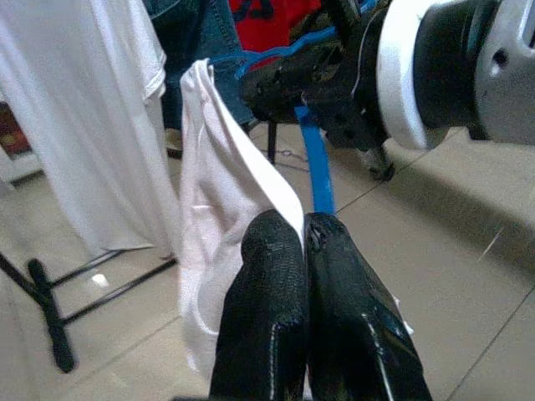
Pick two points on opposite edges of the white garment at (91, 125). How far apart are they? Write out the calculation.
Physical size ≈ 29.7 cm
Endpoints: (25, 131), (160, 120)
Size in pixels = √((160 - 25)² + (131 - 120)²) = 135 px
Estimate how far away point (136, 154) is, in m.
0.73
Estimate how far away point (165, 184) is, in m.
0.78
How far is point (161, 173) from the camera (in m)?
0.77
